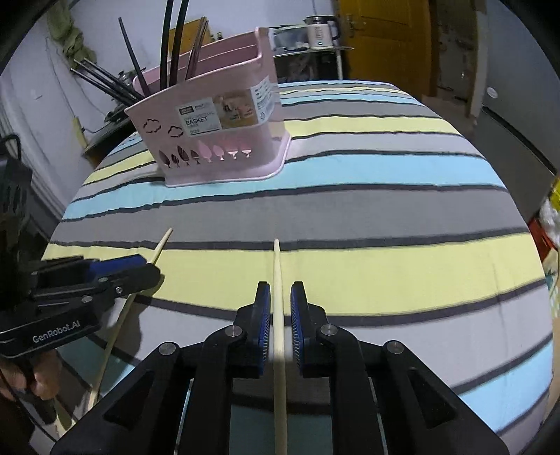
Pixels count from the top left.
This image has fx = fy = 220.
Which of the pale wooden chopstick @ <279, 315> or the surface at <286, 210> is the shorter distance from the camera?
pale wooden chopstick @ <279, 315>
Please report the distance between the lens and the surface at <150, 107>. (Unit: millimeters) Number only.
146
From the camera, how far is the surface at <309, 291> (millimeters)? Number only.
125
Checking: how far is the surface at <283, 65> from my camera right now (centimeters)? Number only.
119.2
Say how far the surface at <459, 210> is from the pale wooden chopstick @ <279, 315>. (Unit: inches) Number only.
6.3
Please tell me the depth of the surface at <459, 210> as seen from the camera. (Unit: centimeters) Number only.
12.7
